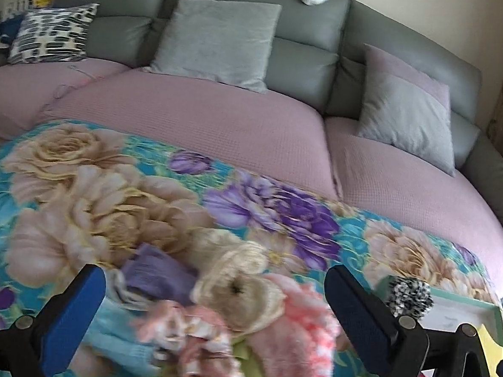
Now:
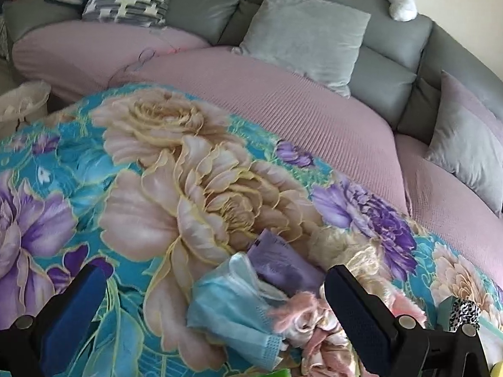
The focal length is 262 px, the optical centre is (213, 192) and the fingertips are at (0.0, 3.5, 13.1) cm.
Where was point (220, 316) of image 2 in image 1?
[92, 329]
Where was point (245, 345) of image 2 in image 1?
[117, 356]
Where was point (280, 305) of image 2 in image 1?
[141, 315]
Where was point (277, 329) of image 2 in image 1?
[139, 339]
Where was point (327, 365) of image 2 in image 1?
[206, 374]
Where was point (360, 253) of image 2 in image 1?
[233, 254]
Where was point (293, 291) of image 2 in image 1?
[157, 301]
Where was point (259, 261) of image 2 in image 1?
[131, 275]
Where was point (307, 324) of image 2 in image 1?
[174, 333]
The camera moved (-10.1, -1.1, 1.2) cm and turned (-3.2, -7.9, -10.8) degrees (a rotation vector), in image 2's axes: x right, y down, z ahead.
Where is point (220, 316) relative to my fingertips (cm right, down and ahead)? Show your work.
Same point in image 1: (92, 329)
Lens distortion: too large to triangulate
Depth ≈ 18.9 cm
Right of the camera ≈ 0.5 cm
Down from the camera ≈ 9.7 cm
From the fingertips = (right, down, depth) − fingertips = (0.5, 9.7, 18.9) − (0.0, 3.5, 13.1) = (0.5, 6.2, 5.8) cm
Would closing now pinch that exact spot? no
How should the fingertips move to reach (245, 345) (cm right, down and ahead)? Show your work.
Same point in image 1: (117, 356)
Lens distortion: too large to triangulate
Depth ≈ 17.8 cm
Right of the camera ≈ 2.5 cm
Down from the camera ≈ 12.0 cm
From the fingertips = (right, down, depth) − fingertips = (2.5, 12.0, 17.8) − (0.0, 3.5, 13.1) = (2.5, 8.5, 4.7) cm
Would closing now pinch that exact spot? no
